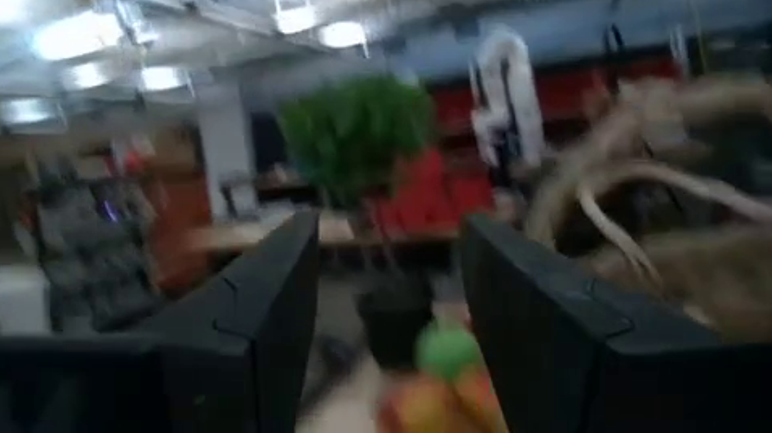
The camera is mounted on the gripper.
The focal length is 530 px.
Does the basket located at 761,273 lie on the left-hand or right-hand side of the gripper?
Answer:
Right
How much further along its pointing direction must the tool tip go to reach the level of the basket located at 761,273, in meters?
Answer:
0.238m
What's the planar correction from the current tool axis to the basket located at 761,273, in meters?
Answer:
Right: 0.297m, then down: 0.166m
